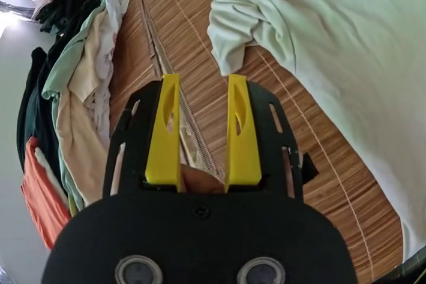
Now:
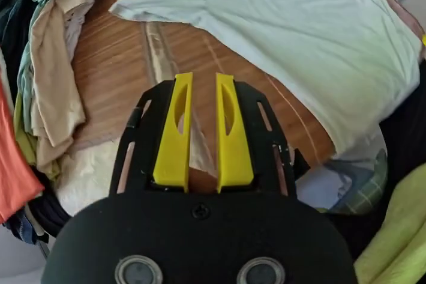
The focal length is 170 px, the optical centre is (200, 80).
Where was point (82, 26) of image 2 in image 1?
[110, 102]
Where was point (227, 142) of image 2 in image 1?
moved
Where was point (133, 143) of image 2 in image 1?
on the gripper
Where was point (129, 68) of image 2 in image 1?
hidden
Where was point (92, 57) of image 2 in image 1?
hidden
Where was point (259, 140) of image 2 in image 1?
on the gripper
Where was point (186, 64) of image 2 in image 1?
hidden
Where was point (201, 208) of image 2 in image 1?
on the gripper
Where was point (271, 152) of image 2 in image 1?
on the gripper
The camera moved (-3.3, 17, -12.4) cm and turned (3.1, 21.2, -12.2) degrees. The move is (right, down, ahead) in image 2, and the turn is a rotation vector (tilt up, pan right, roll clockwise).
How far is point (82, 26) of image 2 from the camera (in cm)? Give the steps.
Match in image 1: (110, 102)
Lens distortion: too large to triangulate
Estimated depth ≈ 42.1 cm
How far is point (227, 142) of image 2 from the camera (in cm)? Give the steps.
Match in image 1: it moved, so can't triangulate
Estimated depth ≈ 7.5 cm
